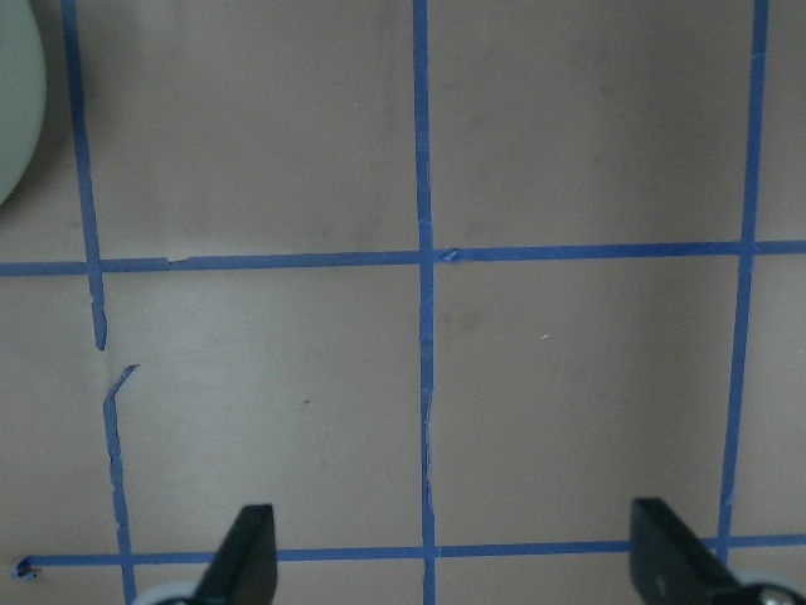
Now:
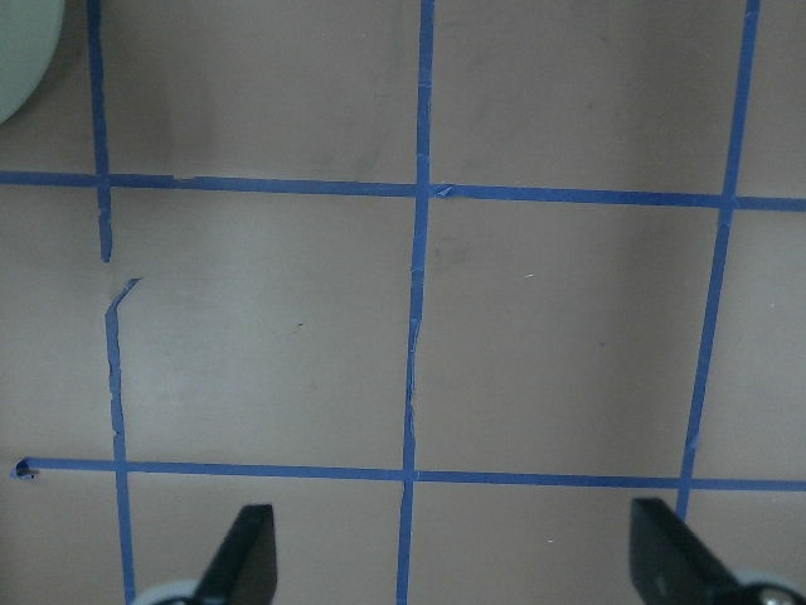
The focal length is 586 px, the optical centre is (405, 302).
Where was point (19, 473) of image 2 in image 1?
[20, 573]
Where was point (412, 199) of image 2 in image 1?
[416, 266]
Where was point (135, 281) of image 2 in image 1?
[132, 368]
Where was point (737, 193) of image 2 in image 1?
[756, 238]
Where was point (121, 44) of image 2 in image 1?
[106, 127]
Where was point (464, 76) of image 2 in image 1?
[462, 137]
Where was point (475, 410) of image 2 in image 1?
[496, 480]
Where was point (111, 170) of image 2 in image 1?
[102, 256]
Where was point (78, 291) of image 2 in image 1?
[74, 382]
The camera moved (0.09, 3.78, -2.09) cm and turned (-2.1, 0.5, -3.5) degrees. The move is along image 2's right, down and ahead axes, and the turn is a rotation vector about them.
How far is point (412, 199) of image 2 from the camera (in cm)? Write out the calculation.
In image 1: (416, 266)
Lens distortion: small
Without the rotation = (416, 266) rotated by (2.1, -0.5, 3.5) degrees = (414, 245)
Disparity in y = 245 − 199 = 46 px
Pixels from centre = 245 − 302 = -57 px
Depth = (focal length × move down − pixels from centre × move ahead) ÷ disparity = (586 × 3.78 − (-57) × (-2.09)) ÷ 46 = (2215.08 − 119.13) ÷ 46 = 2095.95 ÷ 46 = 45.6 cm
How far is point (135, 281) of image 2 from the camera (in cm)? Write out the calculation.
In image 1: (132, 368)
Lens distortion: small
Without the rotation = (132, 368) rotated by (2.1, -0.5, 3.5) degrees = (124, 330)
Disparity in y = 330 − 281 = 49 px
Pixels from centre = 330 − 302 = 28 px
Depth = (focal length × move down − pixels from centre × move ahead) ÷ disparity = (586 × 3.78 − 28 × (-2.09)) ÷ 49 = (2215.08 − (-58.52)) ÷ 49 = 2273.6 ÷ 49 = 46.4 cm
